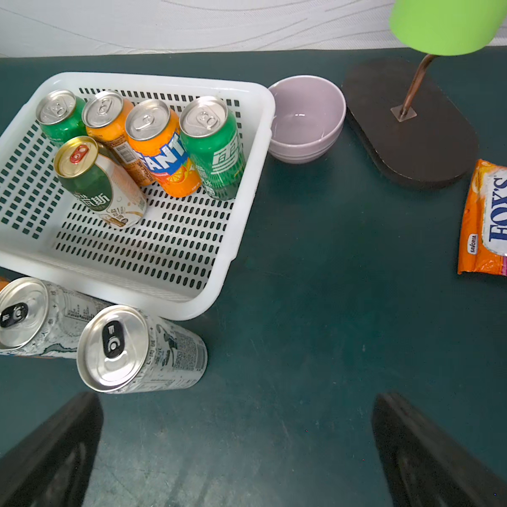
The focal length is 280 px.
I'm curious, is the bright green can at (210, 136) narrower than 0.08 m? yes
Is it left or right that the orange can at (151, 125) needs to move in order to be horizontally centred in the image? right
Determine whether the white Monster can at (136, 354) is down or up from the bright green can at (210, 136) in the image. down
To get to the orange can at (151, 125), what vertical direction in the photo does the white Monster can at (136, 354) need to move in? up
